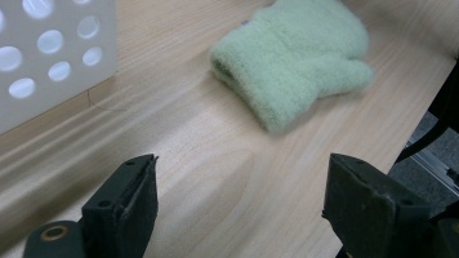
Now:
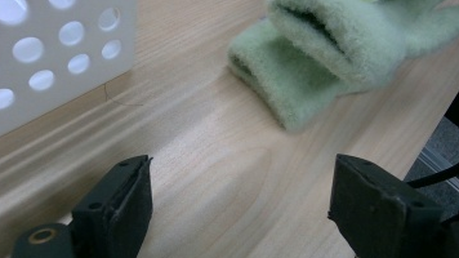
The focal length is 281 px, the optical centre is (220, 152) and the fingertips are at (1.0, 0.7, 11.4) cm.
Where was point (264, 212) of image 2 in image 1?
[247, 213]
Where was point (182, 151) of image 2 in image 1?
[165, 155]
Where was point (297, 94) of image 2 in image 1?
[278, 97]
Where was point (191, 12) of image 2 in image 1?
[175, 17]
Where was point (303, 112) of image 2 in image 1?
[284, 115]
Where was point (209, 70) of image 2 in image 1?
[192, 74]
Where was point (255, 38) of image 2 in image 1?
[236, 42]
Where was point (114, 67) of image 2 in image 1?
[96, 74]
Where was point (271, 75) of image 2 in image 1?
[252, 79]
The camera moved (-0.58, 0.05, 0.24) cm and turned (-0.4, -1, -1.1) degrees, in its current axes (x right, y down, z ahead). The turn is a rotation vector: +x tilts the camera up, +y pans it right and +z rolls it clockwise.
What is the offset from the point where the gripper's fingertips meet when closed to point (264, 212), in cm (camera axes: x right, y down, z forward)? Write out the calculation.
Same point in image 1: (247, 213)
Lens distortion: small
Corrected for the turn = (247, 213) rotated by (0.4, 1, 1.1) degrees = (251, 212)
Disparity in x = 251 - 264 = -13 px
Pixels from centre = 251 - 220 = 31 px
Depth = (focal length * move right - pixels from centre * move ahead) / disparity = (281 * (-0.58) - 31 * 0.24) / (-13) = (-162.98 - 7.44) / (-13) = -170.42 / (-13) = 13.1 cm
Right of the camera = (x - centre x) * depth / focal length = (264 - 220) * 13.1 / 281 = 2.1 cm
Down from the camera = (y - centre y) * depth / focal length = (212 - 152) * 13.1 / 281 = 2.8 cm
From the fingertips = (right, down, depth) - fingertips = (2.1, 2.8, 13.1) - (1.0, 0.7, 11.4) = (1.1, 2.1, 1.7) cm
Is that point where the fingertips would close? no
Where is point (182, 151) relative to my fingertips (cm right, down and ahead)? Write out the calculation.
Same point in image 1: (165, 155)
Lens distortion: small
Corrected for the turn = (165, 155) rotated by (0.4, 1, 1.1) degrees = (170, 152)
Disparity in x = 170 - 182 = -12 px
Pixels from centre = 170 - 220 = -50 px
Depth = (focal length * move right - pixels from centre * move ahead) / disparity = (281 * (-0.58) - (-50) * 0.24) / (-12) = (-162.98 - (-12)) / (-12) = -150.98 / (-12) = 12.6 cm
Right of the camera = (x - centre x) * depth / focal length = (182 - 220) * 12.6 / 281 = -1.7 cm
Down from the camera = (y - centre y) * depth / focal length = (151 - 152) * 12.6 / 281 = 0.0 cm
From the fingertips = (right, down, depth) - fingertips = (-1.7, 0.0, 12.6) - (1.0, 0.7, 11.4) = (-2.7, -0.7, 1.2) cm
Is that point where the fingertips would close? maybe
